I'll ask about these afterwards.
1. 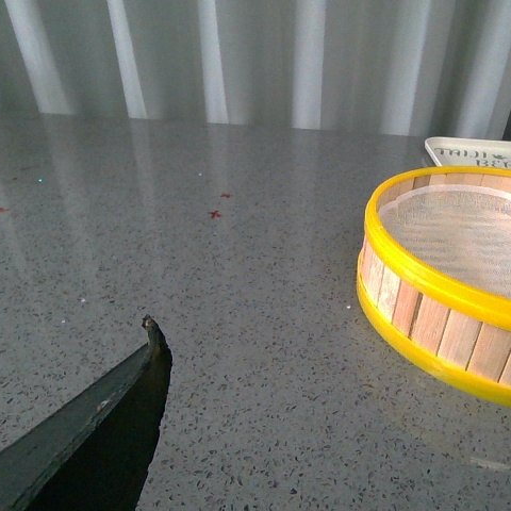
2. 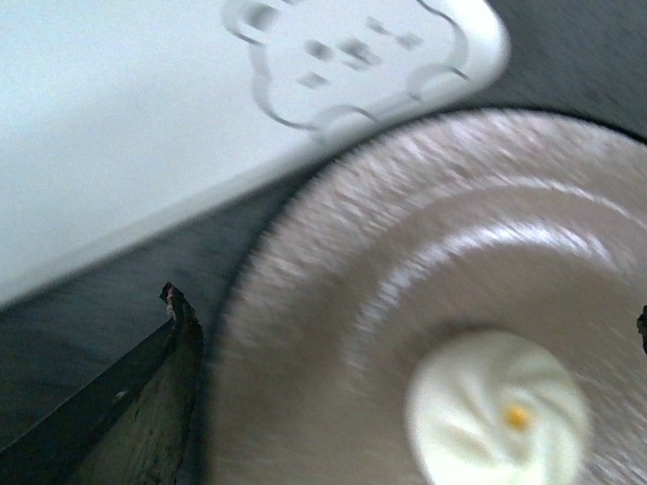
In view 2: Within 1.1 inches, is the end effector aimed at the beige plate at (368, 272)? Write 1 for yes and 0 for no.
0
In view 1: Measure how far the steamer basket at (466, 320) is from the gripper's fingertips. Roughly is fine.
6 inches
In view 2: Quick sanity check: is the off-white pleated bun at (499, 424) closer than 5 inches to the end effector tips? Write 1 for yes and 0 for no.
1
